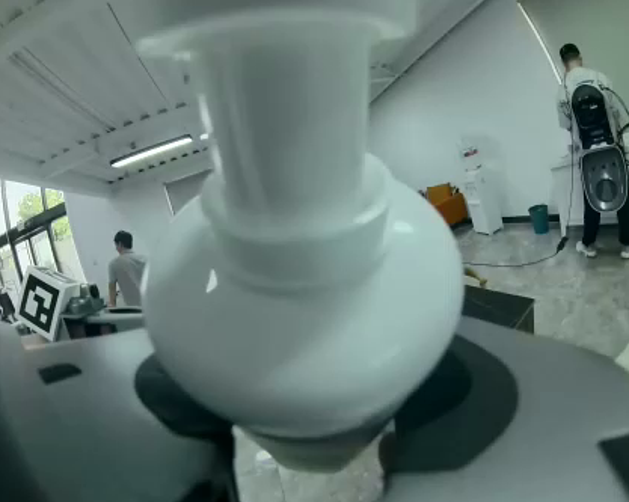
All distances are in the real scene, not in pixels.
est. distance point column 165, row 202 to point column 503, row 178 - 18.6 feet
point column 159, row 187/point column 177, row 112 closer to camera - point column 177, row 112
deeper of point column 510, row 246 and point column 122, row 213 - point column 122, row 213
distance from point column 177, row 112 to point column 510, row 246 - 13.6 feet
